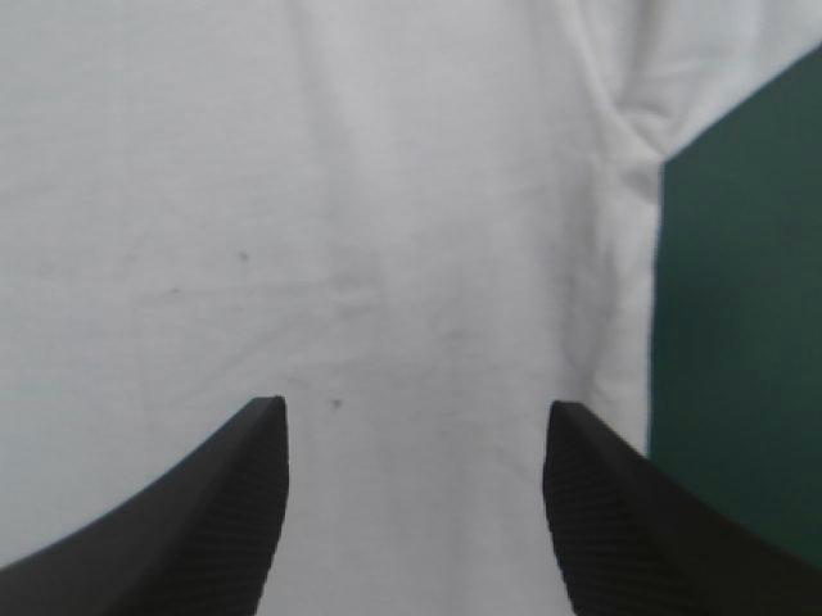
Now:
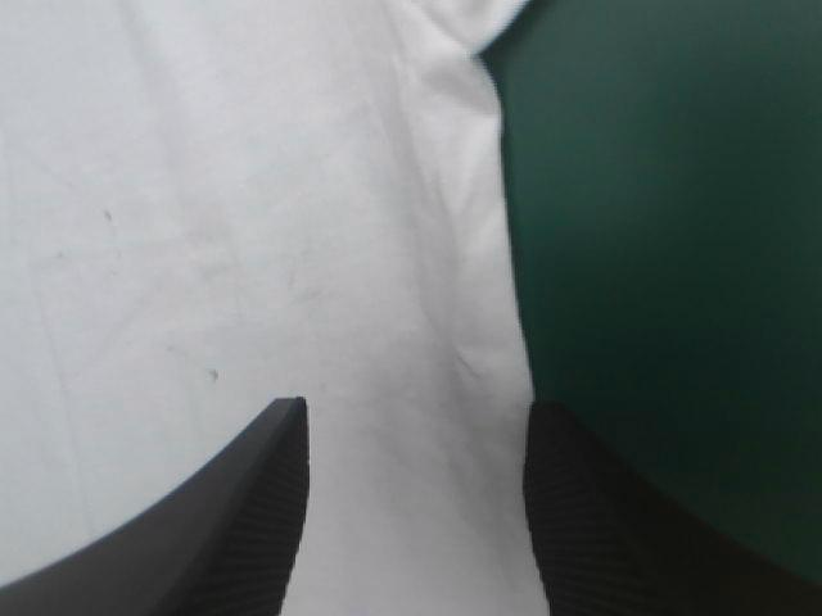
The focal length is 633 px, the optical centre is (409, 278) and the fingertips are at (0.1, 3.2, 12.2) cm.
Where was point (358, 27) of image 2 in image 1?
[559, 127]
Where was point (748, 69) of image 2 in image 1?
out of view
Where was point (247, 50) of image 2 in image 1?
[435, 131]
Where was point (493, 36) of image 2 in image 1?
[681, 149]
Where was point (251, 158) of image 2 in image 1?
[417, 218]
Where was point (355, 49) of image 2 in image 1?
[548, 142]
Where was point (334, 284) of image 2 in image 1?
[479, 326]
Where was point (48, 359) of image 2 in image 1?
[137, 390]
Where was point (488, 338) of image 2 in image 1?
[624, 373]
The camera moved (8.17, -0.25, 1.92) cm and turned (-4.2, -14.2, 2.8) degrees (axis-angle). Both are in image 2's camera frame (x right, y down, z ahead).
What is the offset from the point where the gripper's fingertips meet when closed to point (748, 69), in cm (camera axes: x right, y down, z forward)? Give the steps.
In image 1: out of view, so can't triangulate
Depth by eye ≈ 10.5 cm
Right of the camera = (x − centre x) × depth / focal length = (748 − 409) × 10.5 / 633 = 5.6 cm
Down from the camera = (y − centre y) × depth / focal length = (69 − 278) × 10.5 / 633 = -3.5 cm
Offset = (right, down, depth) − fingertips = (5.6, -3.5, 10.5) − (0.1, 3.2, 12.2) = (5.5, -6.7, -1.7) cm
Would closing now pinch that exact spot? no
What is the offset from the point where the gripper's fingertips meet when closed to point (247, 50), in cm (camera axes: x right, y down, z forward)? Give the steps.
In image 1: (435, 131)
Lens distortion: small
Without the rotation = (435, 131) rotated by (4.2, 14.2, -2.8) degrees = (590, 69)
Parallax in x = 590 − 247 = 343 px
Pixels from centre = 590 − 409 = 181 px
Depth = (focal length × move right − pixels from centre × move ahead) / parallax = (633 × 8.17 − 181 × 1.92) / 343 = (5171.61 − 347.52) / 343 = 4824.09 / 343 = 14.1 cm
Right of the camera = (x − centre x) × depth / focal length = (247 − 409) × 14.1 / 633 = -3.6 cm
Down from the camera = (y − centre y) × depth / focal length = (50 − 278) × 14.1 / 633 = -5.1 cm
Offset = (right, down, depth) − fingertips = (-3.6, -5.1, 14.1) − (0.1, 3.2, 12.2) = (-3.7, -8.3, 1.9) cm
Would closing now pinch that exact spot? no
